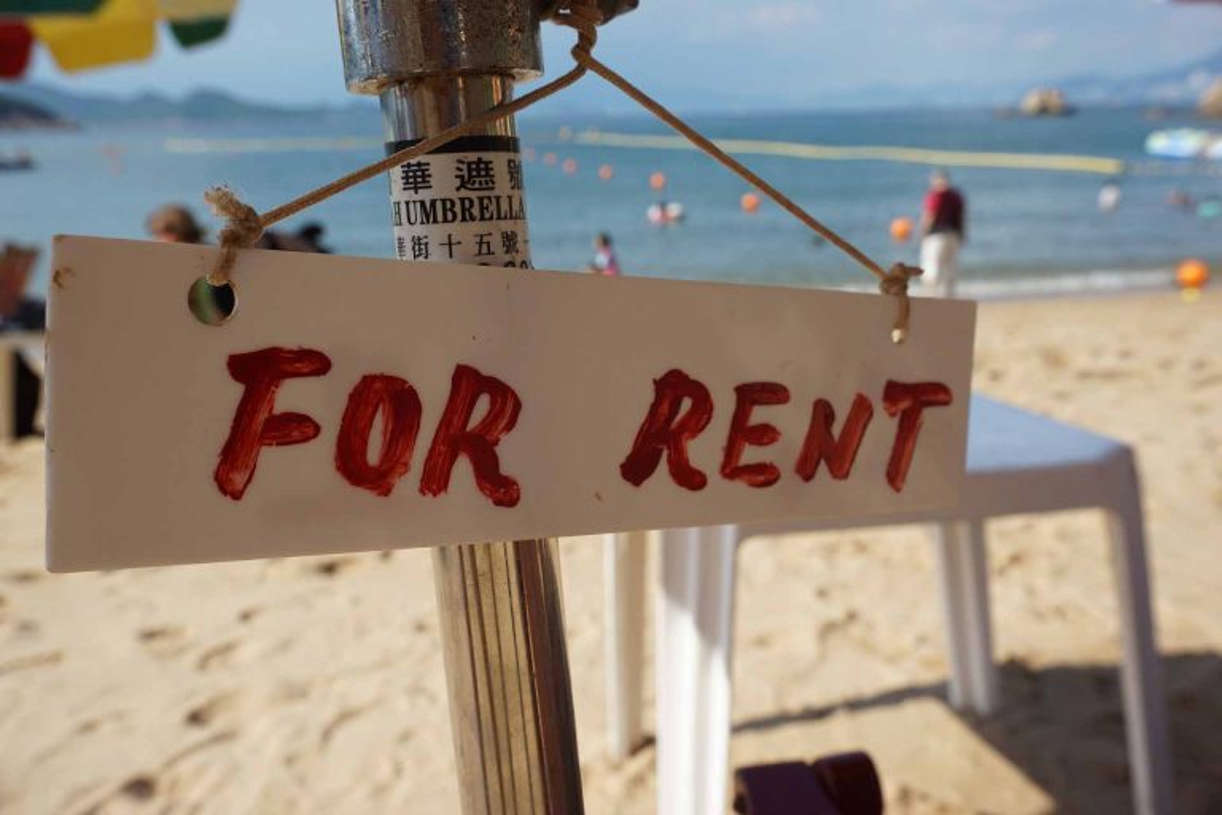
For this image, determine the depth of the plastic chair leg at (624, 639). Tell me briefly.
=> About 5.7 ft.
Does the plastic chair leg at (624, 639) have a width larger than 0.066 ft?
=> yep
